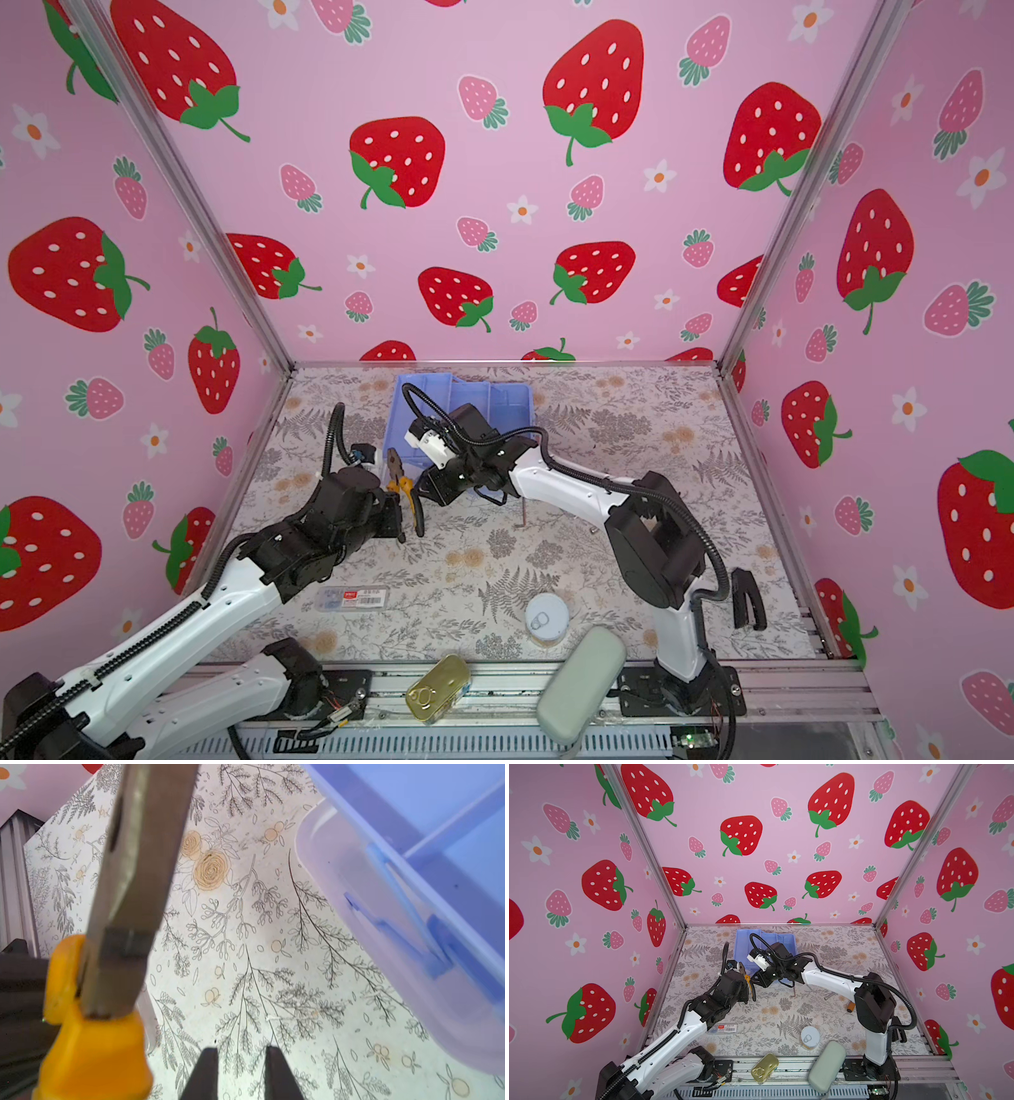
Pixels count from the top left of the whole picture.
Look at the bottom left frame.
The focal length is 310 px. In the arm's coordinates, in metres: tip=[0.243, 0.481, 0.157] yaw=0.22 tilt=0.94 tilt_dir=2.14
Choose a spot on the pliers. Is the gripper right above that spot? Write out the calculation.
Pliers: pixel (137, 837)
Where the gripper would land: (236, 1067)
Error right in the image ≈ 0.013 m, ignoring height (the point only appears left of the landing spot because of the viewpoint)
Error up in the image ≈ 0.036 m
Image right, in the arm's axes = (cos(yaw), sin(yaw)) = (cos(0.22), sin(0.22)) = (0.976, 0.218)
Image up, in the arm's axes = (-sin(yaw), cos(yaw)) = (-0.218, 0.976)
Move = error right × image right + error up × image up = 0.013 × (0.976, 0.218) + 0.036 × (-0.218, 0.976) = (0.005, 0.038) m
Target = tip + move = (0.243, 0.481) + (0.005, 0.038) = (0.248, 0.519) m
Length of the move = √(0.005² + 0.038²) = 0.038 m
Lined up (within 0.02 m)? 0.038 ≥ 0.02, so no
